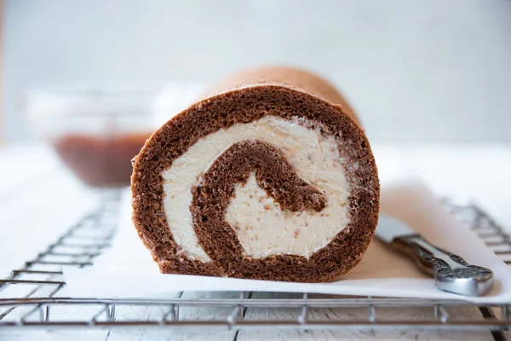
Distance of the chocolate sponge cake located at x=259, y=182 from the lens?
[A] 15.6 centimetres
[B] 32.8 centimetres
[B]
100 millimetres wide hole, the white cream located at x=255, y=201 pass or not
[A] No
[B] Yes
[B]
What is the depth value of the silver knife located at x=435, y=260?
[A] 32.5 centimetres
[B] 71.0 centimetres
[A]
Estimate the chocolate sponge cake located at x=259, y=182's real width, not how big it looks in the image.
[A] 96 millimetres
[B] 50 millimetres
[A]
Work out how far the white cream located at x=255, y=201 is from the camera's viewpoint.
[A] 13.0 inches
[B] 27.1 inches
[A]
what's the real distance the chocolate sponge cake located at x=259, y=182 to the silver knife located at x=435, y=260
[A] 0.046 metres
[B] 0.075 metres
[B]
